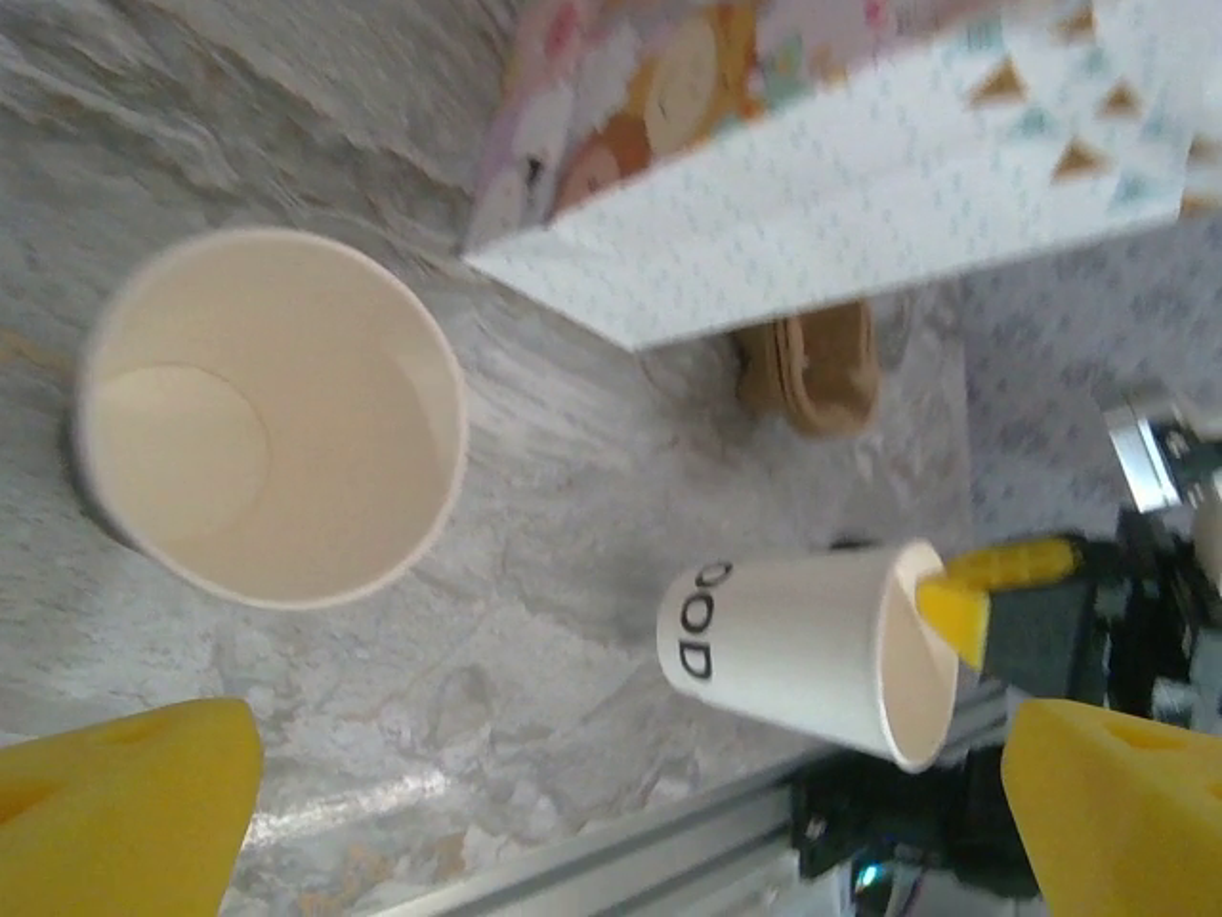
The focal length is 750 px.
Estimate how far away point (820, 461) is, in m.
0.549
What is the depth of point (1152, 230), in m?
0.728
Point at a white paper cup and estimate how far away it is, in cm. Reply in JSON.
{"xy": [816, 644], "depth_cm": 28.2}
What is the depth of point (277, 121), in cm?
28.3
